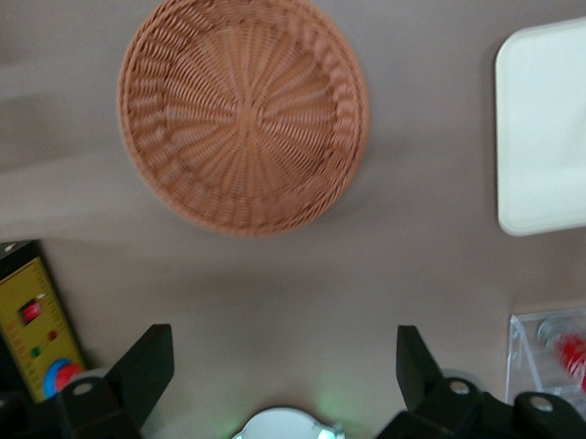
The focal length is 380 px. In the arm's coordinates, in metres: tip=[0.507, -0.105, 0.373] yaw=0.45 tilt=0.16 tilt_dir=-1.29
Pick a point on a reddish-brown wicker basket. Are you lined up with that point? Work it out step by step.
Reddish-brown wicker basket: pixel (242, 105)
Spot straight below the gripper: (312, 162)
Error right in the picture: about -0.087 m
Error up in the picture: about 0.073 m
Picture right, in the arm's axes = (cos(yaw), sin(yaw)) = (cos(0.45), sin(0.45)) = (0.900, 0.435)
Picture up, in the arm's axes = (-sin(yaw), cos(yaw)) = (-0.435, 0.900)
Move = error right * picture right + error up * picture up = -0.087 * (0.900, 0.435) + 0.073 * (-0.435, 0.900) = (-0.110, 0.028) m
Goal = tip + move = (0.507, -0.105) + (-0.110, 0.028) = (0.397, -0.077) m
Length of the move = sqrt((-0.110)^2 + 0.028^2) = 0.114 m
Lined up (within 0.02 m)? 0.114 >= 0.02, so no
